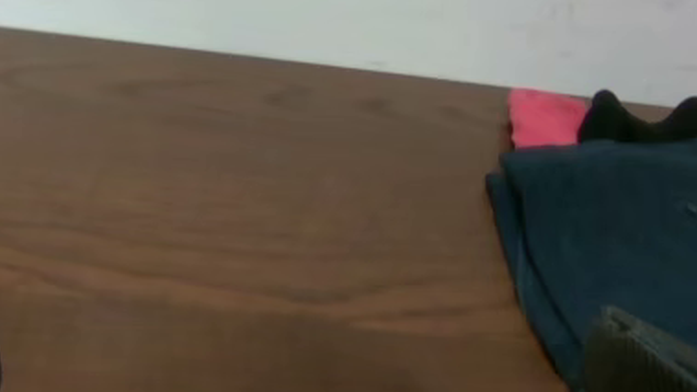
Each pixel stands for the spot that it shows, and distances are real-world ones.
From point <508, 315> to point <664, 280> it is 3.6 inches.
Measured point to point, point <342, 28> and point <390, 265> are 11.6 inches apart.
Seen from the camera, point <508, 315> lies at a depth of 14.2 inches.
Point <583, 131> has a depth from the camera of 20.7 inches.
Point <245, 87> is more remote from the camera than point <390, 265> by 6.2 inches.
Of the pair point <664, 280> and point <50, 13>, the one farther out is point <50, 13>.
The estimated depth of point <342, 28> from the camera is 22.9 inches.
